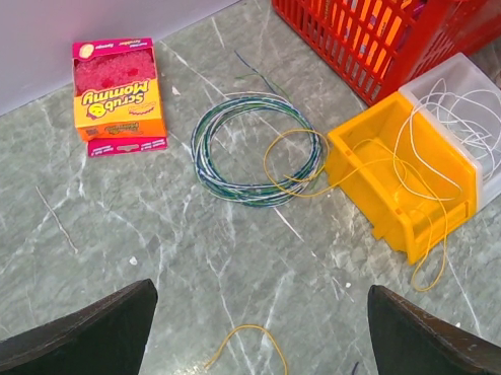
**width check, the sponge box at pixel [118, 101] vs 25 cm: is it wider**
no

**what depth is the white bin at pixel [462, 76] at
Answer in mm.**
534

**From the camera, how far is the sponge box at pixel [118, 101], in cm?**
49.4

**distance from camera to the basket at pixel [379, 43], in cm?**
47.3

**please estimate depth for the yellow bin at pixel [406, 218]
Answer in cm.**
43.7

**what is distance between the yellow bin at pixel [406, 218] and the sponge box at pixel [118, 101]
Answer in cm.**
37.7

